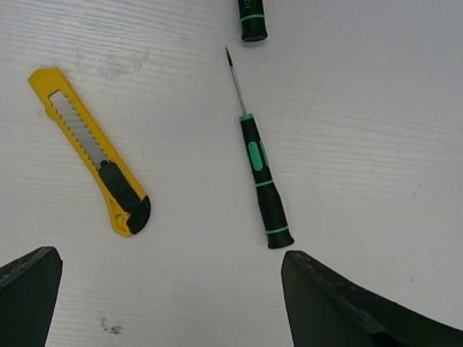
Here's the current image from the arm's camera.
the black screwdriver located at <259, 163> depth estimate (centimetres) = 31.3
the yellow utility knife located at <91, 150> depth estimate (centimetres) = 30.8
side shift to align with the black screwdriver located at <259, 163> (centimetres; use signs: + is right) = 5.5
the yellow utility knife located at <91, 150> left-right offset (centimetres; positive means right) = -6.1
